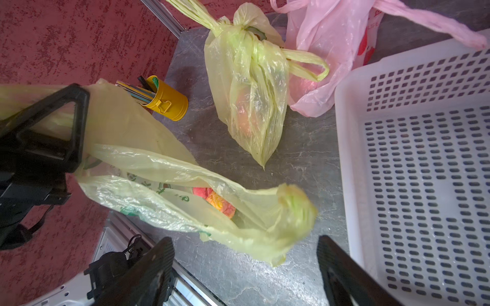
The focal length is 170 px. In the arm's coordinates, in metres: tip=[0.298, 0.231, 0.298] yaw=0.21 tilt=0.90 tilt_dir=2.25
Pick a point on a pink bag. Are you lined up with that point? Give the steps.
Pink bag: pixel (327, 24)
Where the gripper would land, going straight down: (314, 220)
Offset right in the image ≈ 0.067 m
Offset up in the image ≈ 0.261 m
Image right, in the arm's axes = (cos(yaw), sin(yaw)) = (cos(0.21), sin(0.21)) = (0.978, 0.208)
Image up, in the arm's axes = (-sin(yaw), cos(yaw)) = (-0.208, 0.978)
Move = offset right · image right + offset up · image up = 0.067 · (0.978, 0.208) + 0.261 · (-0.208, 0.978) = (0.011, 0.269) m
New position = tip + move = (0.298, 0.231) + (0.011, 0.269) = (0.309, 0.500) m
Distance to move = √(0.011² + 0.269²) = 0.269 m
Lined up (within 0.02 m)? 0.269 ≥ 0.02, so no
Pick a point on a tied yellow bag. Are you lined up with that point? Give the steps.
Tied yellow bag: pixel (249, 65)
Where the gripper would land, going straight down: (314, 220)
Offset right in the image ≈ -0.050 m
Offset up in the image ≈ 0.224 m
Image right, in the arm's axes = (cos(yaw), sin(yaw)) = (cos(0.21), sin(0.21)) = (0.978, 0.208)
Image up, in the arm's axes = (-sin(yaw), cos(yaw)) = (-0.208, 0.978)
Move = offset right · image right + offset up · image up = -0.050 · (0.978, 0.208) + 0.224 · (-0.208, 0.978) = (-0.095, 0.209) m
New position = tip + move = (0.298, 0.231) + (-0.095, 0.209) = (0.203, 0.440) m
Distance to move = √((-0.095)² + 0.209²) = 0.230 m
Lined up (within 0.02 m)? 0.230 ≥ 0.02, so no
